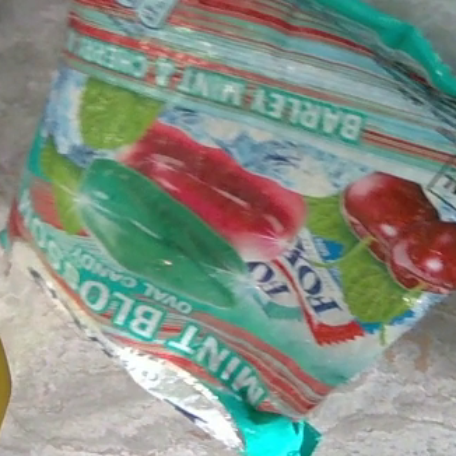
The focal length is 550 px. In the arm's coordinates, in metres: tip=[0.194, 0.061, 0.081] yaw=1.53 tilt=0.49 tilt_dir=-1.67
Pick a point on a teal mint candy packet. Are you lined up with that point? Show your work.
Teal mint candy packet: at (273, 206)
Where the gripper would land: (334, 257)
Gap right in the picture ≈ -0.014 m
Gap up in the picture ≈ 0.009 m
Picture right, in the arm's axes = (cos(yaw), sin(yaw)) = (cos(1.53), sin(1.53)) = (0.041, 0.999)
Picture up, in the arm's axes = (-sin(yaw), cos(yaw)) = (-0.999, 0.041)
Move = gap right × picture right + gap up × picture up = -0.014 × (0.041, 0.999) + 0.009 × (-0.999, 0.041) = (-0.010, -0.014) m
Goal = tip + move = (0.194, 0.061) + (-0.010, -0.014) = (0.184, 0.047) m
Length of the move = √((-0.010)² + (-0.014)²) = 0.017 m
Lined up (within 0.02 m)? 0.017 < 0.02, so yes
